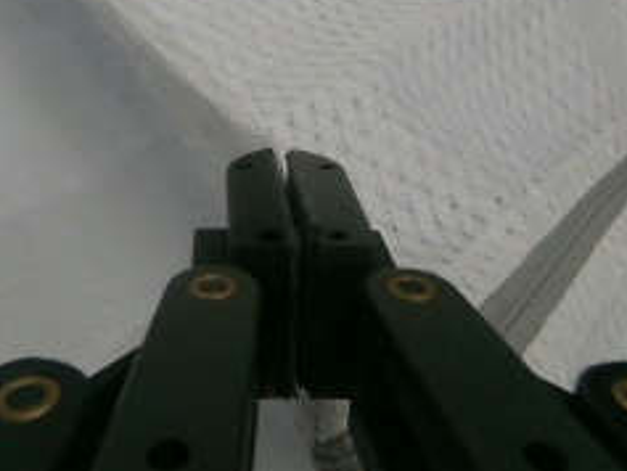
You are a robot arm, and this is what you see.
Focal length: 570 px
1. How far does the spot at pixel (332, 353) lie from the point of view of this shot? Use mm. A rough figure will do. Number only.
86
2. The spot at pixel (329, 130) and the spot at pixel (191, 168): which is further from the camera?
spot at pixel (329, 130)
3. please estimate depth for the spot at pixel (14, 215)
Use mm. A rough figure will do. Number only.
116
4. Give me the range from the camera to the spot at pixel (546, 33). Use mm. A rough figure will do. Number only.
219
